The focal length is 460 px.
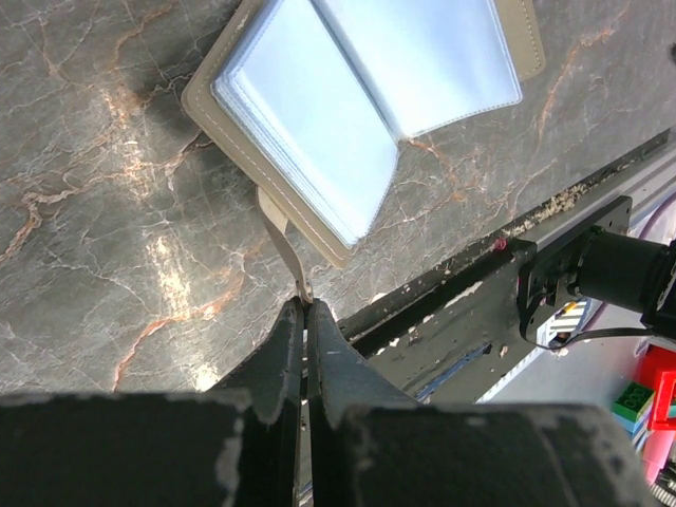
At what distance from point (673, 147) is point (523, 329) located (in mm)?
335

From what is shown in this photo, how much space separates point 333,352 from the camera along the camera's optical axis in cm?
10.0

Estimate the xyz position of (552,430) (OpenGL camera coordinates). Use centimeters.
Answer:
(1.5, -1.2, -3.3)

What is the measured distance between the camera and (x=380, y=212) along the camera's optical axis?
0.838 feet

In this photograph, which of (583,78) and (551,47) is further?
(583,78)

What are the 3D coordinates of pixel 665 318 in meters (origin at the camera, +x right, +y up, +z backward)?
(0.250, -0.050, -0.361)

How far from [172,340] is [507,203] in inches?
10.07

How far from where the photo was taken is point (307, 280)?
0.743ft

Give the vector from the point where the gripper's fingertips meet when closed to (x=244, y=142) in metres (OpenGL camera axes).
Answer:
(-0.024, 0.059, -0.015)

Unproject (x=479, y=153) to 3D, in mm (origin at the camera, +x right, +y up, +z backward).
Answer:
(91, 65, -301)

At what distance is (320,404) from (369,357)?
0.216 metres

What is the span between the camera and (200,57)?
0.168m

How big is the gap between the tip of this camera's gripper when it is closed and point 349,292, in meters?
0.108

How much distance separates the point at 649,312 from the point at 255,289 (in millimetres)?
333

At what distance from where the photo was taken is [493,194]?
0.326 metres

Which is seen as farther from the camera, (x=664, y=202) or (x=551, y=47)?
(x=664, y=202)

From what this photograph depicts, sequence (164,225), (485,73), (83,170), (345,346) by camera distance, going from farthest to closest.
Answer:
1. (485,73)
2. (164,225)
3. (83,170)
4. (345,346)

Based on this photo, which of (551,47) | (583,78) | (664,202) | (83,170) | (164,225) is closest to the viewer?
(83,170)

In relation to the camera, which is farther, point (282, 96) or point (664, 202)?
point (664, 202)

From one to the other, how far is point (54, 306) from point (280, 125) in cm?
10.5

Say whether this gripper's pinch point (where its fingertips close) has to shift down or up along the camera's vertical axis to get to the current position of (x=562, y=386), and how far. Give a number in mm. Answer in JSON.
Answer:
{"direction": "down", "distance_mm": 130}

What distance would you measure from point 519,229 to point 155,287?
305 mm

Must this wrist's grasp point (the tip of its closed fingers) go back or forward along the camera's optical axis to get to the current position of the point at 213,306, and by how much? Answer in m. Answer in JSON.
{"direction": "forward", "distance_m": 0.052}

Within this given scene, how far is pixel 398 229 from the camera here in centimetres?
27.0

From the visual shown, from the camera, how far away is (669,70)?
1.567 ft

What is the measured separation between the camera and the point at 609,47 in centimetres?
38.1

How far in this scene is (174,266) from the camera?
0.184 metres
